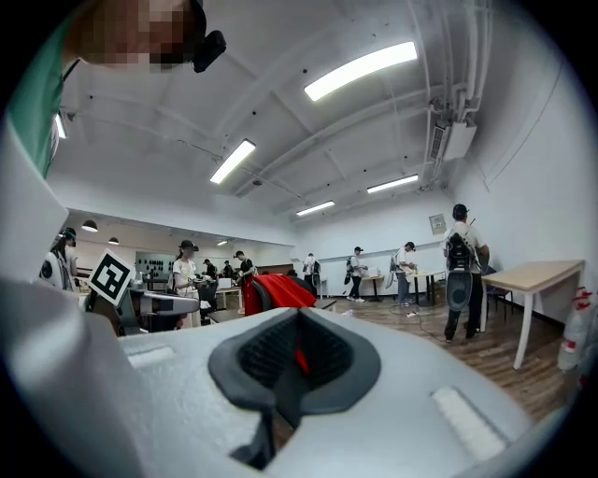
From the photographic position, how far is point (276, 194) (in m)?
4.46

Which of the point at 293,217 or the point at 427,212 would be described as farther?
the point at 293,217

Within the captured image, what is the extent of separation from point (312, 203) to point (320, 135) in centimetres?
259.1

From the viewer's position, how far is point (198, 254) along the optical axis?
599.5cm

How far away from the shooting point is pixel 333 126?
6.788ft

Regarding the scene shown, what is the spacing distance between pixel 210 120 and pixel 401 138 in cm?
376.0

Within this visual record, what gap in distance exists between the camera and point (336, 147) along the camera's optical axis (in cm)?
269.7

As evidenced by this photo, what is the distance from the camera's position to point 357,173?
3.49m

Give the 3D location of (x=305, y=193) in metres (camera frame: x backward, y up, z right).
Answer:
(-4.501, 1.406, 0.164)

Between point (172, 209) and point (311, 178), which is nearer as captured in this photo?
point (172, 209)

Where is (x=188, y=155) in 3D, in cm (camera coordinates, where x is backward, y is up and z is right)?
(-244.9, 184.9, -254.0)

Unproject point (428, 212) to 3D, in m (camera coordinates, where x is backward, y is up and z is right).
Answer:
(-3.372, 0.734, 3.878)

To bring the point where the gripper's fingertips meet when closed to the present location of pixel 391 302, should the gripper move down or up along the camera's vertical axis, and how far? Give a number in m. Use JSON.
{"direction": "down", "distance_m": 1.749}

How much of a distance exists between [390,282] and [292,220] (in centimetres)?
428.0

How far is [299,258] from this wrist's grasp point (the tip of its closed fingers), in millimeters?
5899

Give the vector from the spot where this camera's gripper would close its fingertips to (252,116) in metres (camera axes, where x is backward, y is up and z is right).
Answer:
(-1.843, 2.153, -0.816)

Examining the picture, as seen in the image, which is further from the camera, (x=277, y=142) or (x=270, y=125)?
(x=277, y=142)

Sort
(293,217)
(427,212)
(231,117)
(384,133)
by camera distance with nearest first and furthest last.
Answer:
(231,117), (384,133), (427,212), (293,217)

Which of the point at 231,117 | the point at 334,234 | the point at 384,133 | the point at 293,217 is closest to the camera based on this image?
the point at 231,117

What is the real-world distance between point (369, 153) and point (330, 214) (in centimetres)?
265.7

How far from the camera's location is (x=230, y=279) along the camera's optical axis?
3557mm

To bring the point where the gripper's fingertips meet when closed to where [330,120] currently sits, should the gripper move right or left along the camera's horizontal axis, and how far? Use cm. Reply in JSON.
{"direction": "right", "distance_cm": 55.6}

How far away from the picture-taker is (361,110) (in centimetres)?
176.4

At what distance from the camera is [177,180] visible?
271.2cm

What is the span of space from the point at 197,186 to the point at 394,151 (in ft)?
16.26

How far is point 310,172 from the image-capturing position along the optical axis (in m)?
3.49

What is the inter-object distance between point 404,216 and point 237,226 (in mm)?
5073
